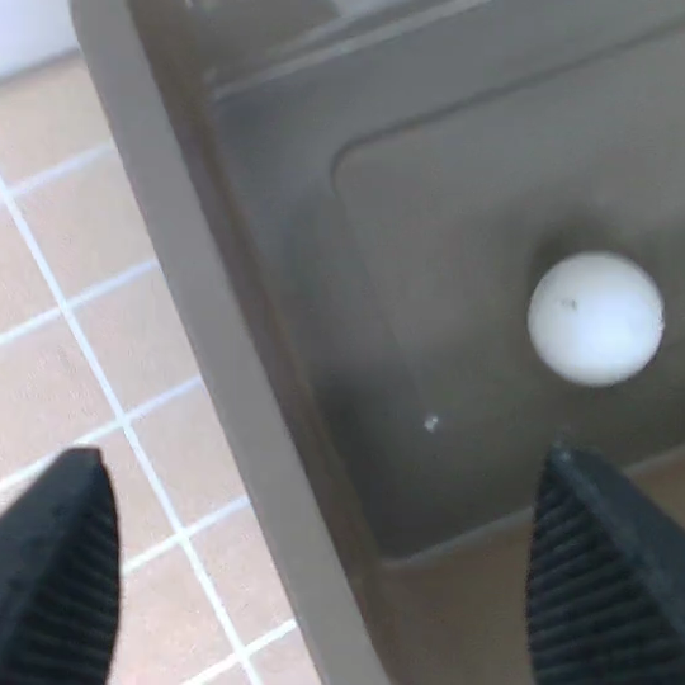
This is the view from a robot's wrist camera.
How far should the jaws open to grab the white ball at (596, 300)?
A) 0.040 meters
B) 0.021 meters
A) 0.040 meters
